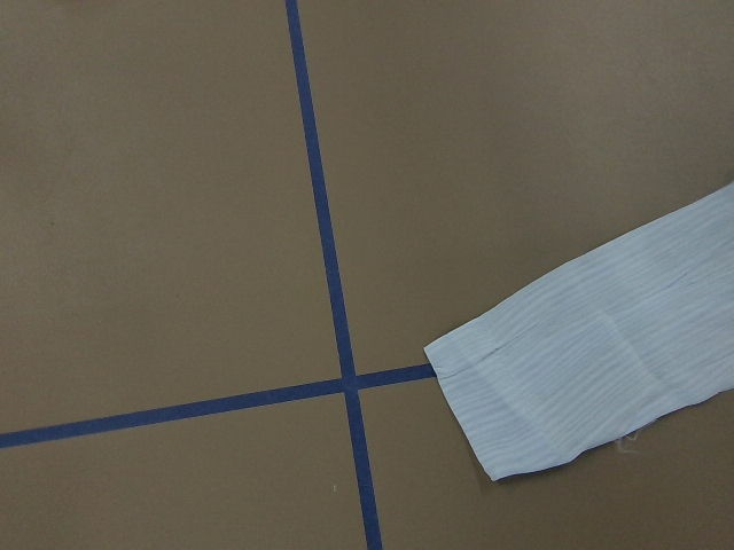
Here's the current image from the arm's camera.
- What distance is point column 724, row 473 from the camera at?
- Approximately 35.6 centimeters.
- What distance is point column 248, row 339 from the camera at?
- Approximately 38.5 centimeters.
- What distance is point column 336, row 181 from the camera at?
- Approximately 41.4 centimeters.
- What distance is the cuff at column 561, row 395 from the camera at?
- Approximately 36.8 centimeters.
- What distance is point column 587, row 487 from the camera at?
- Approximately 35.6 centimeters.
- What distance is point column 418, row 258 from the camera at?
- Approximately 39.7 centimeters.
